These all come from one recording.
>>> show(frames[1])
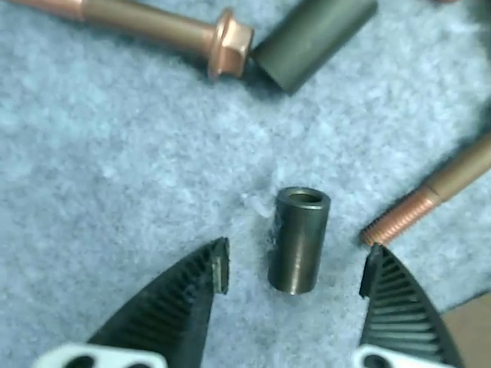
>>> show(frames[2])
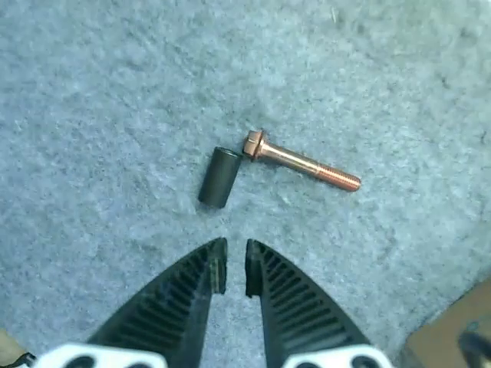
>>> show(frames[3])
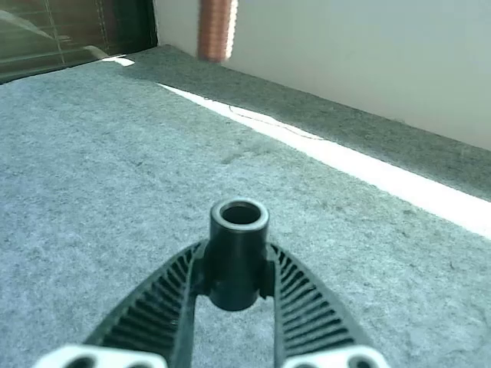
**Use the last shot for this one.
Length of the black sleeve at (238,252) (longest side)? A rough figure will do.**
I'd guess 4cm.

